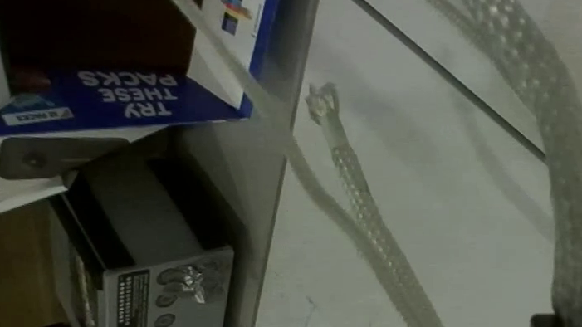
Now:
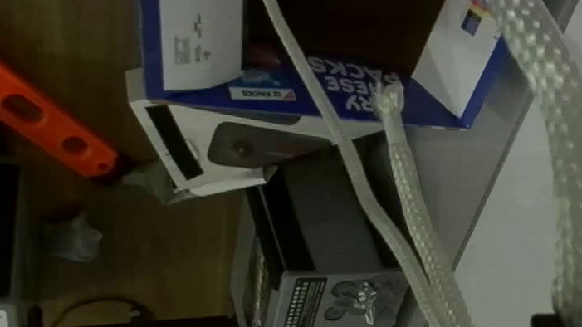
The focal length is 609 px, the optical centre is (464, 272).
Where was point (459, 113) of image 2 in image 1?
[237, 104]
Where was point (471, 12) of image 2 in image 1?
[227, 14]
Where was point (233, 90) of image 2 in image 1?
[7, 117]
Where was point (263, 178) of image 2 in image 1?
[64, 185]
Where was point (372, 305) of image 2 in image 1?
[200, 286]
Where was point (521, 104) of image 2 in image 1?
[294, 88]
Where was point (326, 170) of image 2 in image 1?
[129, 165]
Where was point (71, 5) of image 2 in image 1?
out of view
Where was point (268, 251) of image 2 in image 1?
[85, 254]
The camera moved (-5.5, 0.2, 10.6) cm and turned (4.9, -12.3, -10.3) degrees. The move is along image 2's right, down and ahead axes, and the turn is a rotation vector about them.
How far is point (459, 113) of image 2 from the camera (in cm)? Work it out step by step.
Same point in image 1: (237, 104)
Lens distortion: small
Without the rotation = (237, 104) rotated by (-4.9, 12.3, 10.3) degrees = (406, 142)
Shift in x = 406 - 459 = -53 px
Pixels from centre = 406 - 464 = -58 px
Depth = (focal length × move right - pixels from centre × move ahead) / shift = (609 × (-5.5) - (-58) × 10.6) / (-53) = (-3349.5 - (-614.8)) / (-53) = -2734.7 / (-53) = 51.6 cm
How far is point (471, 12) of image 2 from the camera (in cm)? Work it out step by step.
Same point in image 1: (227, 14)
Lens distortion: small
Without the rotation = (227, 14) rotated by (-4.9, 12.3, 10.3) degrees = (413, 61)
Shift in x = 413 - 471 = -58 px
Pixels from centre = 413 - 464 = -51 px
Depth = (focal length × move right - pixels from centre × move ahead) / shift = (609 × (-5.5) - (-51) × 10.6) / (-58) = (-3349.5 - (-540.6)) / (-58) = -2808.9 / (-58) = 48.4 cm
